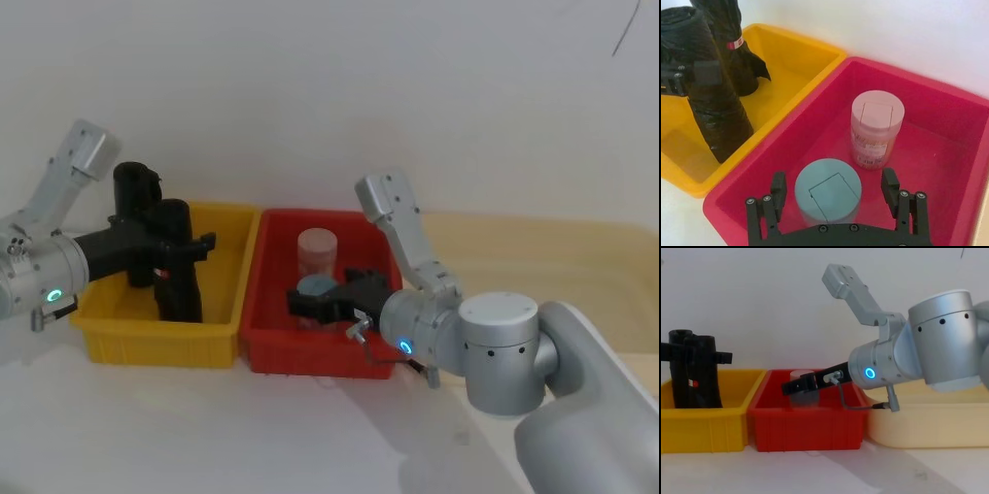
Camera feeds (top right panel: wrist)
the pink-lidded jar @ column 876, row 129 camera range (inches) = 8.1
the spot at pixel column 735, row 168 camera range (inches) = 7.7
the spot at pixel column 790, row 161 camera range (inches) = 10.0
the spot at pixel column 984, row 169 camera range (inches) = 7.2
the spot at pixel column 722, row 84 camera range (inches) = 9.1
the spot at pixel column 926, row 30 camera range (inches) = 9.5
